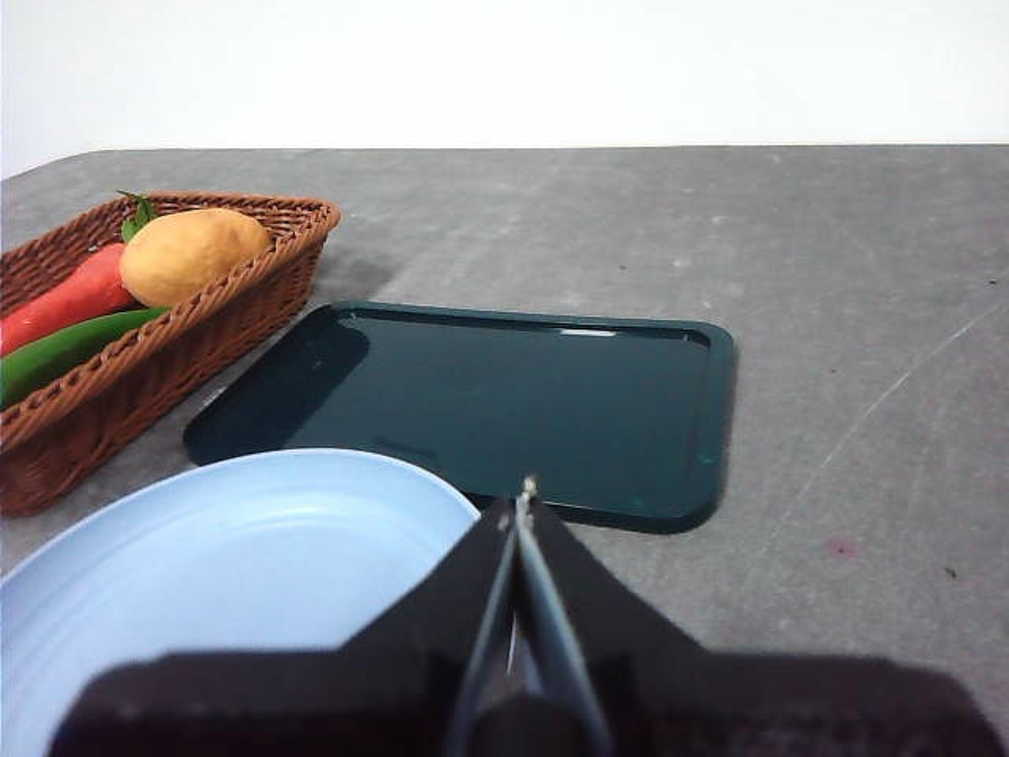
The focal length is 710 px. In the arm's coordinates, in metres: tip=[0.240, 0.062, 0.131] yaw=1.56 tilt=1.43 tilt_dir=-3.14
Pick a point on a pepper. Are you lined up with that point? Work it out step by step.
Pepper: pixel (73, 346)
Spot straight below the gripper: below the image
Error right in the image ≈ -0.246 m
Error up in the image ≈ 0.242 m
Image right, in the arm's axes = (cos(yaw), sin(yaw)) = (cos(1.56), sin(1.56)) = (0.011, 1.000)
Image up, in the arm's axes = (-sin(yaw), cos(yaw)) = (-1.000, 0.011)
Move = error right × image right + error up × image up = -0.246 × (0.011, 1.000) + 0.242 × (-1.000, 0.011) = (-0.245, -0.243) m
Goal = tip + move = (0.240, 0.062) + (-0.245, -0.243) = (-0.005, -0.181) m
Distance to move = √((-0.245)² + (-0.243)²) = 0.345 m
Lined up (within 0.02 m)? 0.345 ≥ 0.02, so no
